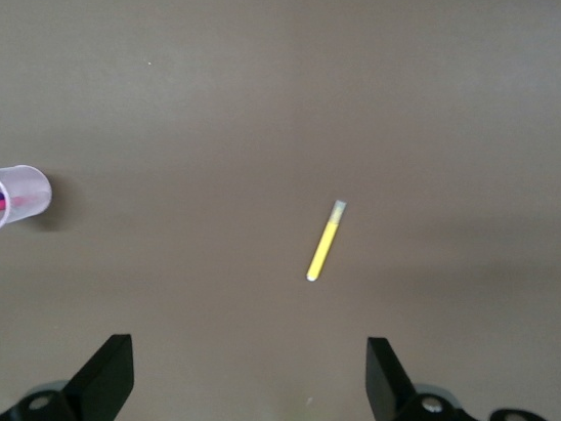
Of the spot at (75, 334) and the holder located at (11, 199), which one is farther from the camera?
the spot at (75, 334)
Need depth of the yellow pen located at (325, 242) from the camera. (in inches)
approx. 24 inches
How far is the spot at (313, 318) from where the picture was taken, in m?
approx. 0.64 meters
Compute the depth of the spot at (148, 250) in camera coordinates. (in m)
approx. 0.64 meters
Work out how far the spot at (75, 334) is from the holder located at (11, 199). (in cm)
approx. 27 centimeters
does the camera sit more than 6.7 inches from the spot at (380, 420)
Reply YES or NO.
NO
